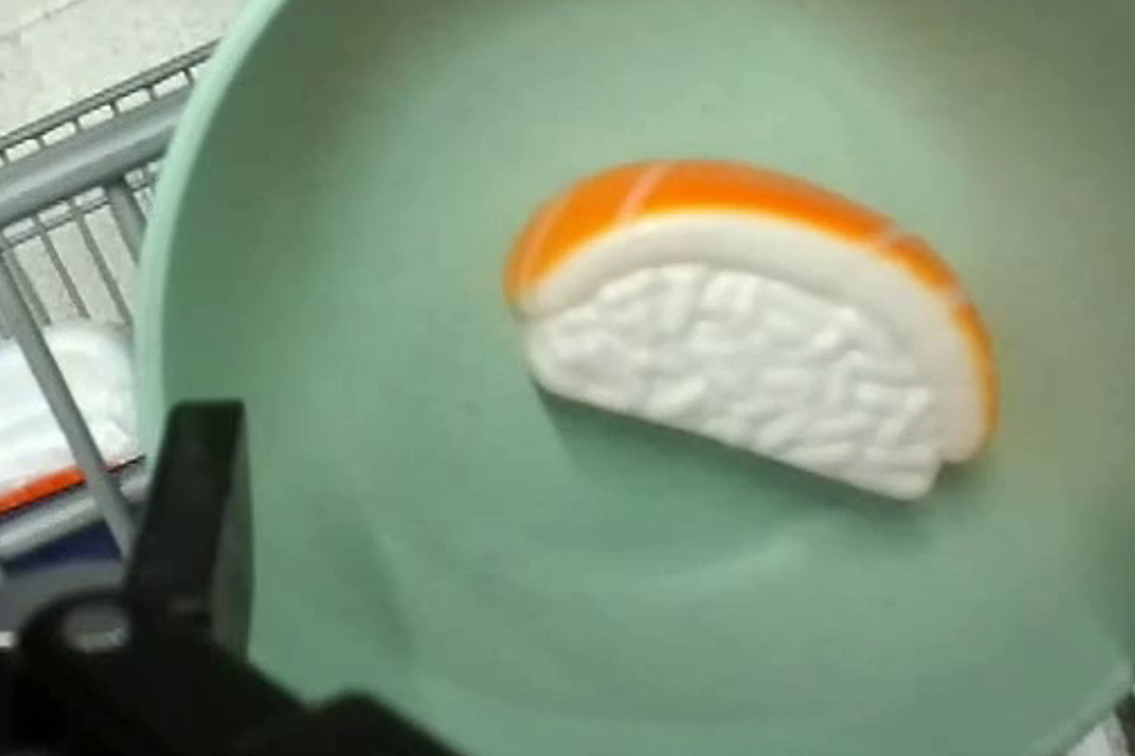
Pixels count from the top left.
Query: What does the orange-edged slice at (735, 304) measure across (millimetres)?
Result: 33 mm.
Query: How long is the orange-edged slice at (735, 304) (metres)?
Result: 0.06 m.
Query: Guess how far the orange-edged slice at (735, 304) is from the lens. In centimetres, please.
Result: 19 cm.
